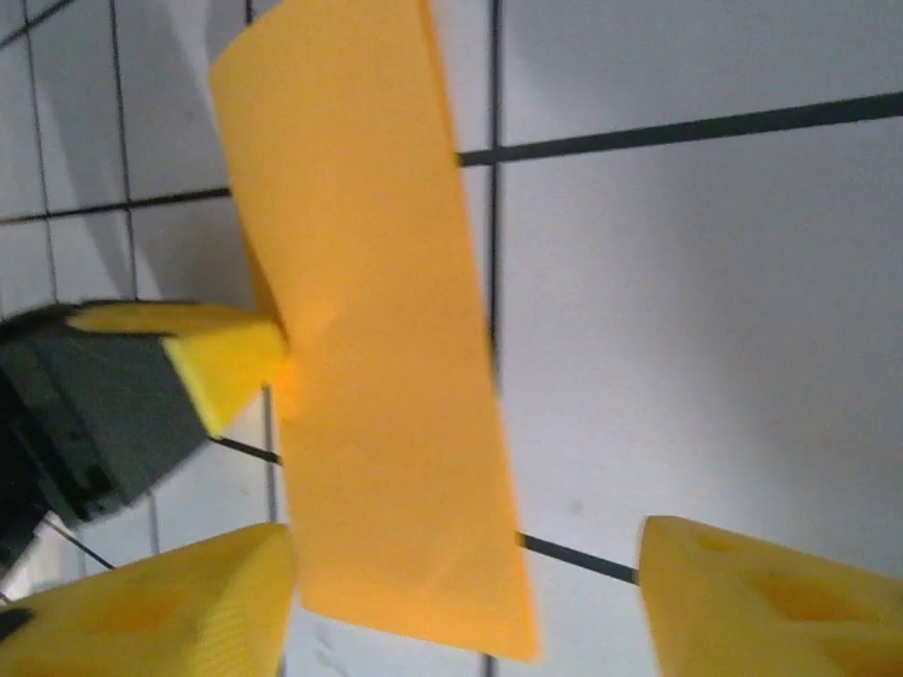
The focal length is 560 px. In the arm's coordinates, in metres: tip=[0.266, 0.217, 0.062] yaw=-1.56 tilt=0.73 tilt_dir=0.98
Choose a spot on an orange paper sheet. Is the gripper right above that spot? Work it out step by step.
Orange paper sheet: at (330, 98)
Going straight down, the gripper lands at: (590, 470)
Offset right in the picture ≈ -0.080 m
Offset up in the picture ≈ 0.104 m
Picture right, in the arm's axes = (cos(yaw), sin(yaw)) = (cos(-1.56), sin(-1.56)) = (0.011, -1.000)
Picture up, in the arm's axes = (-sin(yaw), cos(yaw)) = (1.000, 0.011)
Move = offset right × picture right + offset up × picture up = -0.080 × (0.011, -1.000) + 0.104 × (1.000, 0.011) = (0.103, 0.081) m
New position = tip + move = (0.266, 0.217) + (0.103, 0.081) = (0.369, 0.298) m
Length of the move = √(0.103² + 0.081²) = 0.131 m
Lined up (within 0.02 m)? 0.131 ≥ 0.02, so no
